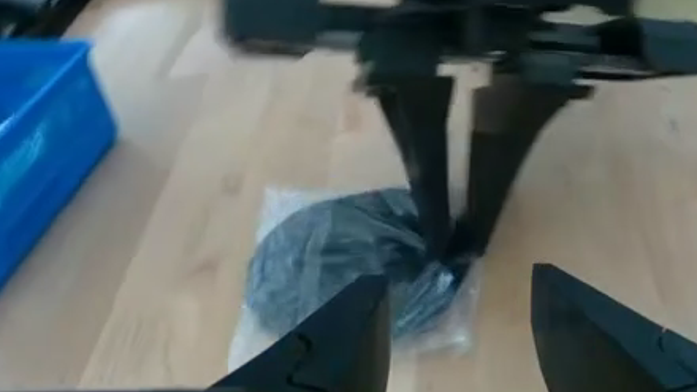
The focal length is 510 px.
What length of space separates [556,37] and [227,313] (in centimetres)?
17.8

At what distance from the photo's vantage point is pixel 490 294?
20.2 centimetres

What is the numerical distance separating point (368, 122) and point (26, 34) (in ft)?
1.02

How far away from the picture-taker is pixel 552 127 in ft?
0.83

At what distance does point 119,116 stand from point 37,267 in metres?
0.12

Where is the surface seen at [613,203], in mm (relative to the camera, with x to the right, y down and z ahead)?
(117, 4, 213)

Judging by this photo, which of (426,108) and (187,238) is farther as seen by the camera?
(187,238)

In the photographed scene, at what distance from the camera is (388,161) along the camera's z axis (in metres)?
0.27

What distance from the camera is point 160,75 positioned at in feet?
1.23

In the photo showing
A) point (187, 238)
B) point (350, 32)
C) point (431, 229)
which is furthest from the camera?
point (187, 238)

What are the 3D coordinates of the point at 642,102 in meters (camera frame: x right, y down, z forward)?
(0.151, -0.048, 0.247)

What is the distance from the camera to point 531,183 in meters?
0.23

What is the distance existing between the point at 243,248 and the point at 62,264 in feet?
0.32

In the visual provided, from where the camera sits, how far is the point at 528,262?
206mm

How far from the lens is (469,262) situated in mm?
209

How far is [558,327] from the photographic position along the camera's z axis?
8.6 cm

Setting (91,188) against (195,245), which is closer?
(195,245)

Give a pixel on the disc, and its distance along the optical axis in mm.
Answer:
[322,265], 224 mm
